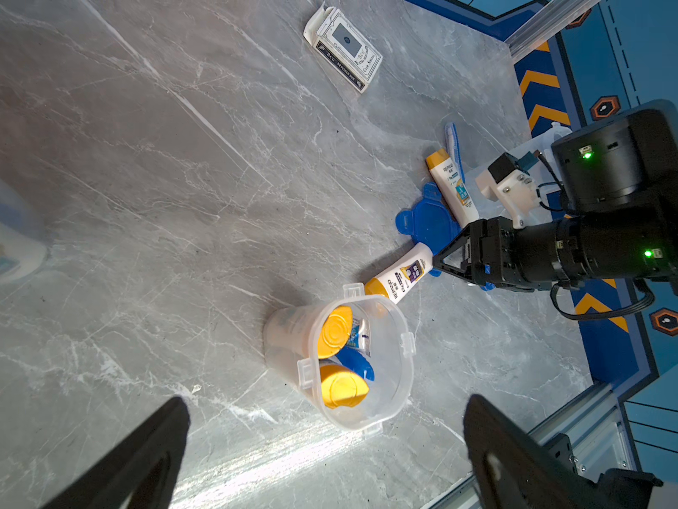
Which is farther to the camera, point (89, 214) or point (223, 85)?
point (223, 85)

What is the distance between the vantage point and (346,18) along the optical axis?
15.57 inches

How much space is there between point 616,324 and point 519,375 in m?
0.30

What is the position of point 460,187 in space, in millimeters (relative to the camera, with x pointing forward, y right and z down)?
(447, 187, -98)

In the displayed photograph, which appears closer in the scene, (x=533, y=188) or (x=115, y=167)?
(x=115, y=167)

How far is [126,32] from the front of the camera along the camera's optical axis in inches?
10.65

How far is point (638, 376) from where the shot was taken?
1.931 feet

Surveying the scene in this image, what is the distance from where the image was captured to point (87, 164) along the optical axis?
0.782 ft

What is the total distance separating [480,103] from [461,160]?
0.493 feet

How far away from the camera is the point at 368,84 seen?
1.300ft

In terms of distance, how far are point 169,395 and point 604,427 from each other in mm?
770

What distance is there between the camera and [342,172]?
0.37m

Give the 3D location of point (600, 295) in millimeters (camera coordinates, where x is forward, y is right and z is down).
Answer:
(625, 550, 81)

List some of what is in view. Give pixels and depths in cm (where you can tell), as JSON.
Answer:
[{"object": "toothbrush", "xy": [451, 141], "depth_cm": 47.9}, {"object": "open clear cup", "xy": [388, 396]}, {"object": "blue lid", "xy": [427, 220], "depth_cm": 42.8}]

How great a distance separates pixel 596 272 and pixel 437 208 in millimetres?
213

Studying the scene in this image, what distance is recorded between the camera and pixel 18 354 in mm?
201

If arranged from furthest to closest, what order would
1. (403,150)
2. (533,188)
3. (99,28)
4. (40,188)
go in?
(403,150) > (533,188) > (99,28) > (40,188)

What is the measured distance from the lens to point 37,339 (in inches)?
8.16
